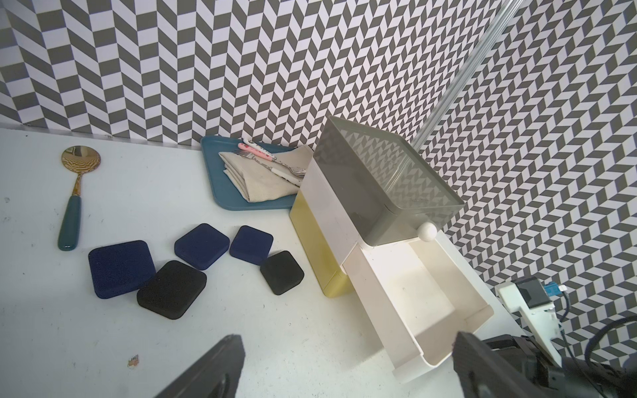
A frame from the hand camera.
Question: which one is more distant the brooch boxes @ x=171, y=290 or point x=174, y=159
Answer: Point x=174, y=159

